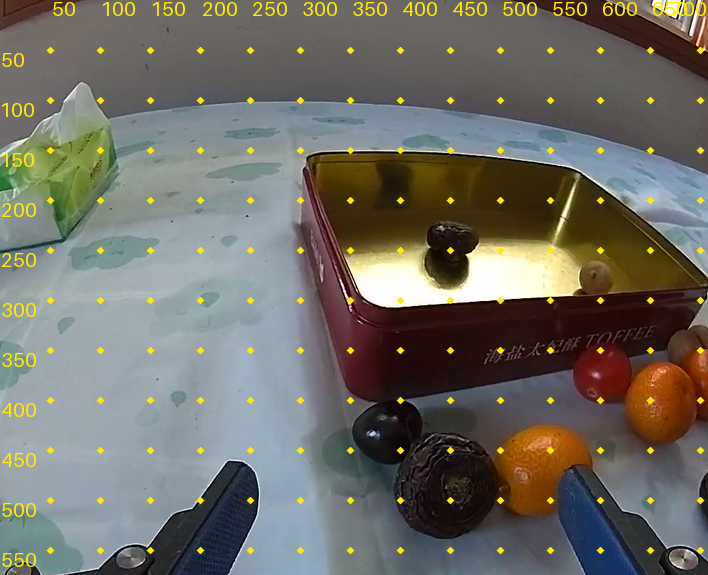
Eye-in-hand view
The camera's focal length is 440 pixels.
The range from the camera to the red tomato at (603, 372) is 7.2 inches.
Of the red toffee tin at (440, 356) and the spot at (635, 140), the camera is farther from the spot at (635, 140).
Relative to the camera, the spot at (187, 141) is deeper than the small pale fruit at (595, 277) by 8.2 inches.
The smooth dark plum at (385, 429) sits 6.1 inches from the camera.
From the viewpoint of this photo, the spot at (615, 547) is 2.6 inches away.
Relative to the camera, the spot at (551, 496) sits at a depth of 5.1 inches.
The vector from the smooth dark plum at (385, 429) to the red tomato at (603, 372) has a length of 4.5 inches.
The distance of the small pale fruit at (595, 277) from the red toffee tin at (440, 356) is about 5.9 inches.
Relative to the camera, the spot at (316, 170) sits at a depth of 11.8 inches.
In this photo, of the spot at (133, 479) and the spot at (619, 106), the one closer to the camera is the spot at (133, 479).
